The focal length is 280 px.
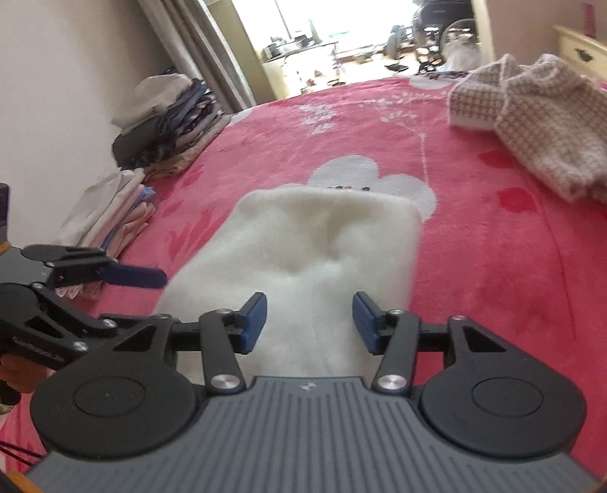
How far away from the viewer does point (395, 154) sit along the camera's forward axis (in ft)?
1.269

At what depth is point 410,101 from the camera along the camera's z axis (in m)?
0.483

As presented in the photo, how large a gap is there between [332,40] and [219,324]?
2.188 m

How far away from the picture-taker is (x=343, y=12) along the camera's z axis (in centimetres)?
241.6

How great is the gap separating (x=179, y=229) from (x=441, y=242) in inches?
15.44

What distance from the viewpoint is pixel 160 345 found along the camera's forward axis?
7.5 centimetres

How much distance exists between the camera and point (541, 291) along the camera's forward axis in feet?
0.585

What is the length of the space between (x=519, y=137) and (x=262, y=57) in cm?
210.7

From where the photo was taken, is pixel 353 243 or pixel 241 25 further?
pixel 241 25

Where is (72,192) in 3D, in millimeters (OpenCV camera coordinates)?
(-1184, -221, 1053)

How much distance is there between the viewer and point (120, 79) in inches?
48.28

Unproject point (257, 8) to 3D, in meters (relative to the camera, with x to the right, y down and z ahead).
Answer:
(-0.425, -1.891, 1.773)

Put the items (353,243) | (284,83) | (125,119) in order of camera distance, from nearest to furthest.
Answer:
1. (353,243)
2. (125,119)
3. (284,83)

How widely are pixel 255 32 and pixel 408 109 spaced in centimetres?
195.0

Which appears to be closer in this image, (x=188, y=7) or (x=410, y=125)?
(x=410, y=125)

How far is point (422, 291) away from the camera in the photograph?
22.7cm

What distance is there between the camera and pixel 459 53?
1.304 m

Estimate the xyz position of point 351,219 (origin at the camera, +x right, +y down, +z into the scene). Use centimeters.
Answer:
(3.5, -1.5, 23.1)

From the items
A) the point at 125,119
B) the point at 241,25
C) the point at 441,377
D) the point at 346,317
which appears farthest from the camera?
the point at 241,25

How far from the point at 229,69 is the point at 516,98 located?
1775 mm

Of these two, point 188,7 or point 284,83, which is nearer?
point 188,7

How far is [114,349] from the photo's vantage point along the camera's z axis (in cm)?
6.4

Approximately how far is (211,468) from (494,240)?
0.281 m
